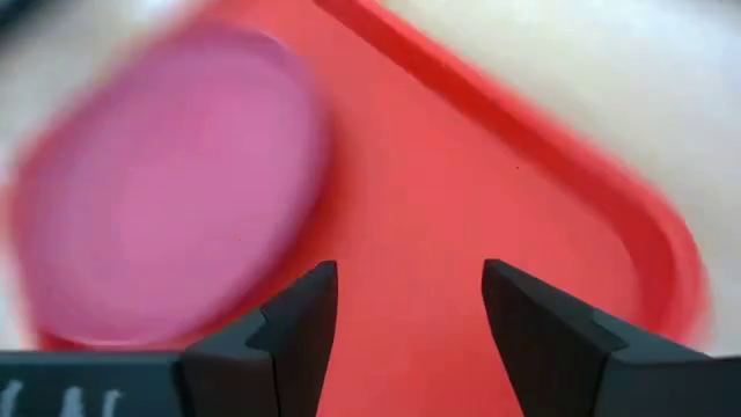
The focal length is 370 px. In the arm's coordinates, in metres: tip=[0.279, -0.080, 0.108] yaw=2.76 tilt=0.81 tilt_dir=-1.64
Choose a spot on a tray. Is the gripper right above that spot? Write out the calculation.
Tray: at (467, 183)
Spot straight below the gripper: (454, 317)
Gap right in the picture ≈ 0.015 m
Gap up in the picture ≈ 0.081 m
Picture right, in the arm's axes = (cos(yaw), sin(yaw)) = (cos(2.76), sin(2.76)) = (-0.928, 0.372)
Picture up, in the arm's axes = (-sin(yaw), cos(yaw)) = (-0.372, -0.928)
Move = gap right × picture right + gap up × picture up = 0.015 × (-0.928, 0.372) + 0.081 × (-0.372, -0.928) = (-0.044, -0.070) m
Target = tip + move = (0.279, -0.080) + (-0.044, -0.070) = (0.235, -0.150) m
Distance to move = √((-0.044)² + (-0.070)²) = 0.083 m
Lined up (within 0.02 m)? 0.083 ≥ 0.02, so no
